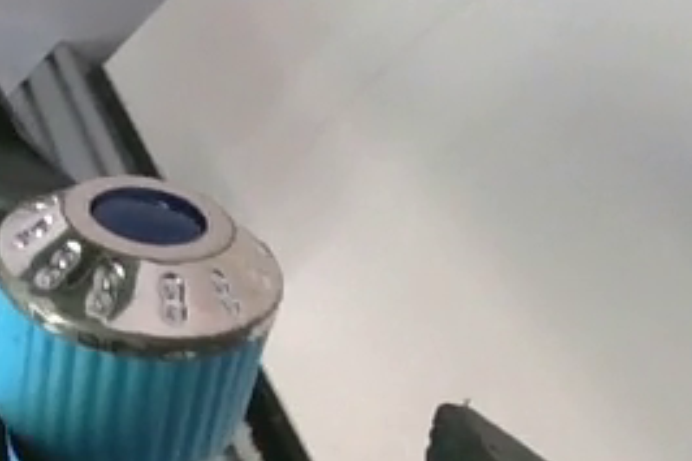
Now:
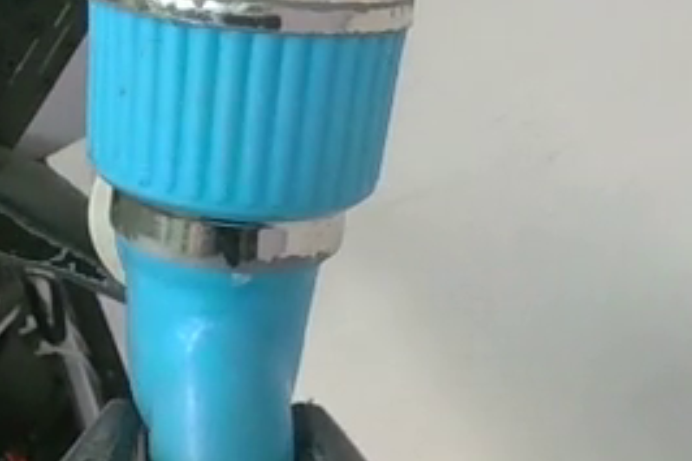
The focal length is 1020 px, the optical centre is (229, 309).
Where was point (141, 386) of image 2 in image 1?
moved
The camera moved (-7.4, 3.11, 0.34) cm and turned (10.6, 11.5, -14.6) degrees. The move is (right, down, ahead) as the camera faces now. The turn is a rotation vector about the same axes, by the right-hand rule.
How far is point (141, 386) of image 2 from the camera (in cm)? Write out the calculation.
Same point in image 1: it moved, so can't triangulate
Estimated depth ≈ 12.1 cm
